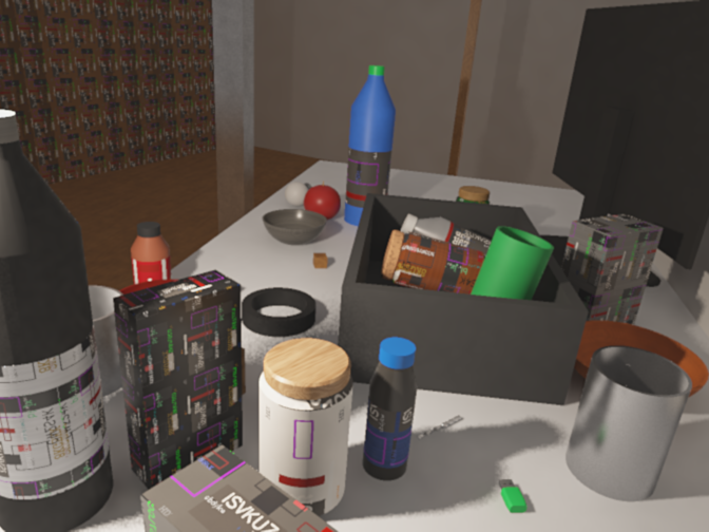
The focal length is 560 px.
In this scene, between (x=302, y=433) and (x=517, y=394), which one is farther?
(x=517, y=394)

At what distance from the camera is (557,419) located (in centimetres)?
61.0

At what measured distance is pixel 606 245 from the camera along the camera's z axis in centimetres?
70.8

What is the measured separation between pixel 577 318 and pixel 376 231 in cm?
43.6

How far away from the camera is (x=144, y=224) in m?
0.771

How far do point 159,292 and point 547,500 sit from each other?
38.0 centimetres

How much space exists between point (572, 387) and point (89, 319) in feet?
1.744

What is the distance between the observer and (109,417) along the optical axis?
56.4cm

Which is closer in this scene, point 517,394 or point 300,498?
point 300,498

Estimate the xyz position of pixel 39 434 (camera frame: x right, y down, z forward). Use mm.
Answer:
(-222, 119, 397)

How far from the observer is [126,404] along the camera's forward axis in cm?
47.1

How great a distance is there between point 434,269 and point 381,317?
121 mm

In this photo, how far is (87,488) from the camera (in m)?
0.440

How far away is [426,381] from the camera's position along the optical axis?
0.638 m

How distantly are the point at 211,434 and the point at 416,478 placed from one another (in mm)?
190

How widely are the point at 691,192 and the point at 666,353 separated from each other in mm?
229

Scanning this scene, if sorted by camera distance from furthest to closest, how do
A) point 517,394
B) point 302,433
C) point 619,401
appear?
point 517,394 → point 619,401 → point 302,433

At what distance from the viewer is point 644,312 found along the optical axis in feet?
2.860

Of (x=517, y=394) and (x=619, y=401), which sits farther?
(x=517, y=394)

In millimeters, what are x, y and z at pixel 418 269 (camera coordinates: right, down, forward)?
(79, 5, 698)

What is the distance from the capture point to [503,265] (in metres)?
0.622

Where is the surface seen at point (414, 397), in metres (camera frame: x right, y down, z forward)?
(0.052, 0.113, 0.486)

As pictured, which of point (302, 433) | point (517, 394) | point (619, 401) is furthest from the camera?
point (517, 394)
